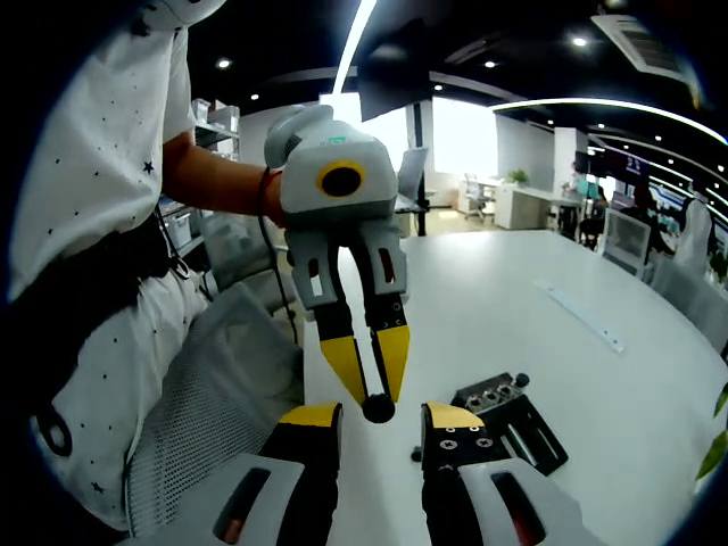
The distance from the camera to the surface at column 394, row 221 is 0.17 m.
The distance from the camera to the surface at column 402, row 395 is 0.31 m.
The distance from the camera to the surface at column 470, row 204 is 4.06 m.
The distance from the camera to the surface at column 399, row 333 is 0.15 m.
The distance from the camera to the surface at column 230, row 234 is 1.48 m.
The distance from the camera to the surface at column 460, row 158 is 4.26 m.
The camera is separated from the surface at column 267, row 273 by 1.68 m.
